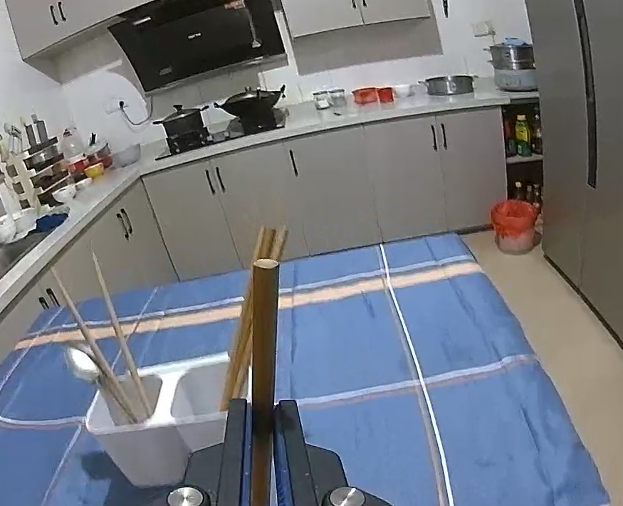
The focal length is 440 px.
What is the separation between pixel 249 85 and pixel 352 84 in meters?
0.640

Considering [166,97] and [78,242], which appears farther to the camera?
[166,97]

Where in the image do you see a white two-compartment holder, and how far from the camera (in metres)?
(149, 447), 0.339 metres

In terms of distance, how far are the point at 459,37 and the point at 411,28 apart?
326 mm

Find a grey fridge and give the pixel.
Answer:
(612, 92)

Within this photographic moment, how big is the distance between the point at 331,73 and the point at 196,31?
0.853m

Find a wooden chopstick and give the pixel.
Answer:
[263,376]

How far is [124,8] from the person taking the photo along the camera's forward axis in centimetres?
199.7

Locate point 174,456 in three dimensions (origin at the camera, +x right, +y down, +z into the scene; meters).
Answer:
(-0.121, 0.183, 0.349)

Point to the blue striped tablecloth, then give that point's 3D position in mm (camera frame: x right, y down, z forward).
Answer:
(406, 412), at (98, 156, 409)

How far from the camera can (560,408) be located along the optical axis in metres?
0.363

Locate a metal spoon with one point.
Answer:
(82, 362)

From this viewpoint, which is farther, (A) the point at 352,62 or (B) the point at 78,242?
(A) the point at 352,62

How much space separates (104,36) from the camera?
236.9 cm

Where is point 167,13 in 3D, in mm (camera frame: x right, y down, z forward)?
(-763, -1394, 2131)

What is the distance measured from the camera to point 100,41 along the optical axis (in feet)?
7.815

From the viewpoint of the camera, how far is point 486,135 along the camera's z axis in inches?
86.84

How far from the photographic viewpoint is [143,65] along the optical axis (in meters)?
2.341

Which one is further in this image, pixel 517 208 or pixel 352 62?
pixel 352 62

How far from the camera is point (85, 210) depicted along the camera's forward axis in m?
1.684

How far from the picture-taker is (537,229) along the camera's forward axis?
2222 mm

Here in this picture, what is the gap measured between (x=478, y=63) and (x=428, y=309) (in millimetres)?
2569
